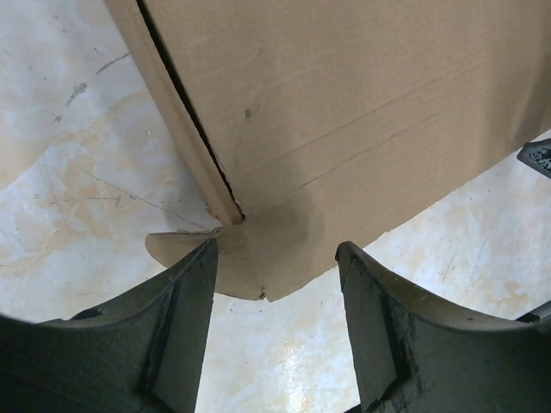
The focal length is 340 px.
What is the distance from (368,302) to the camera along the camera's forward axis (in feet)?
0.337

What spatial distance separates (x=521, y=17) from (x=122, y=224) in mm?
253

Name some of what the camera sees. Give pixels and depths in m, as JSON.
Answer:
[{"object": "box", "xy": [344, 112], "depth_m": 0.143}]

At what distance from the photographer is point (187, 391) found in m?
0.103

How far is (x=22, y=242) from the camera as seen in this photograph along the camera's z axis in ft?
0.534

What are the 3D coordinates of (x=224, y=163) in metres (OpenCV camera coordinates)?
(-0.020, -0.016, 0.124)

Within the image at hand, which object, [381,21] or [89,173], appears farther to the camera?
[89,173]

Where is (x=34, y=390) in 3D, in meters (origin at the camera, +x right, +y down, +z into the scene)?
(-0.033, 0.024, 0.044)

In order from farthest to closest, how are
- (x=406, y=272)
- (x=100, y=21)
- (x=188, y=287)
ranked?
(x=406, y=272)
(x=100, y=21)
(x=188, y=287)

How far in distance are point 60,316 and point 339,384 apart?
20.8cm

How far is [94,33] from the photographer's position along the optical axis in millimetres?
161

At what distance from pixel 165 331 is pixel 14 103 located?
14.0cm

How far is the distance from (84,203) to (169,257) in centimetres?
5.1

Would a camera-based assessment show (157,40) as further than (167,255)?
No

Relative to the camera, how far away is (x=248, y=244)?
0.443 ft

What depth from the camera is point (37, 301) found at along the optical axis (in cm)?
17.0

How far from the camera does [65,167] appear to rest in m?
0.165

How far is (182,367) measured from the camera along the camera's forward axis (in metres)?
0.097
